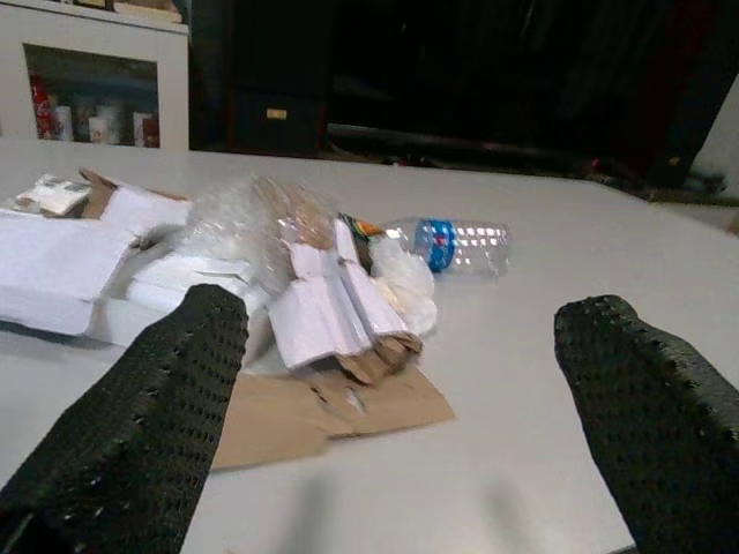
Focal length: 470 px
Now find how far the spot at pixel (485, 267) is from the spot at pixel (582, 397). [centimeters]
Looks like 36.4cm.
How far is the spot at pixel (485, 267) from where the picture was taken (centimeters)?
Roughly 44.8cm from the viewpoint.
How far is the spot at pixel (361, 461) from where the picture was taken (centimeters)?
Estimated at 22.2cm.
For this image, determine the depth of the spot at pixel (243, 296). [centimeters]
I'd estimate 29.5cm.
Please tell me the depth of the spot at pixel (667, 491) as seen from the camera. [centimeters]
Around 6.8cm.
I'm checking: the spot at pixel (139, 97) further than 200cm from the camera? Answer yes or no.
no
